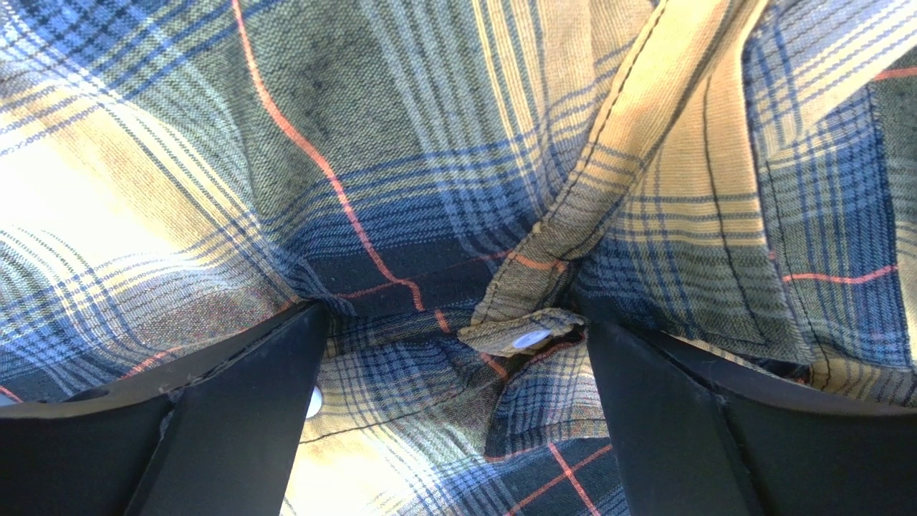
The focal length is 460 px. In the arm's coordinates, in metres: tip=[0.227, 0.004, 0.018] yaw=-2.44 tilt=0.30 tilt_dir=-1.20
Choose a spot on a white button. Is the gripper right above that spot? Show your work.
White button: pixel (530, 339)
Going straight down, the gripper lands at: (450, 309)
Offset right in the image: about 0.023 m
Offset up in the image: about -0.001 m
Image right, in the arm's axes = (cos(yaw), sin(yaw)) = (cos(-2.44), sin(-2.44)) = (-0.764, -0.645)
Image up, in the arm's axes = (-sin(yaw), cos(yaw)) = (0.645, -0.764)
Move = offset right * image right + offset up * image up = 0.023 * (-0.764, -0.645) + (-0.001) * (0.645, -0.764) = (-0.018, -0.014) m
Target = tip + move = (0.227, 0.004) + (-0.018, -0.014) = (0.209, -0.010) m
Distance to move = sqrt((-0.018)^2 + (-0.014)^2) = 0.023 m
Lined up (within 0.02 m)? 0.023 >= 0.02, so no
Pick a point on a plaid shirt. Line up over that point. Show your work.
Plaid shirt: pixel (444, 165)
Going straight down, the gripper lands at: (450, 309)
Offset right in the image: about -0.002 m
Offset up in the image: about 0.055 m
Image right, in the arm's axes = (cos(yaw), sin(yaw)) = (cos(-2.44), sin(-2.44)) = (-0.764, -0.645)
Image up, in the arm's axes = (-sin(yaw), cos(yaw)) = (0.645, -0.764)
Move = offset right * image right + offset up * image up = -0.002 * (-0.764, -0.645) + 0.055 * (0.645, -0.764) = (0.037, -0.041) m
Target = tip + move = (0.227, 0.004) + (0.037, -0.041) = (0.264, -0.037) m
Distance to move = sqrt(0.037^2 + (-0.041)^2) = 0.055 m
Lined up already (within 0.02 m)? 0.055 >= 0.02, so no
